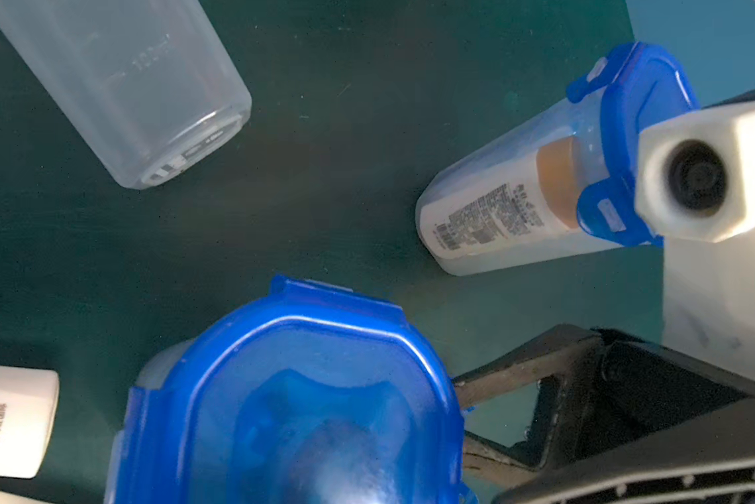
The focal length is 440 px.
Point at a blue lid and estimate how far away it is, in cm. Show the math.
Location: (291, 447)
Endpoints: (120, 455), (458, 501)
Size in the image = sqrt((458 - 120)^2 + (501 - 455)^2) = 341 px
True size ≈ 8.3 cm
Distance = focal length * true size / size in the image = 440 * 8.3 / 341 = 10.7 cm
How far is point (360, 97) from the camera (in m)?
0.285
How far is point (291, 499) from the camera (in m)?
0.096
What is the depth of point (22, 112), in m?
0.194
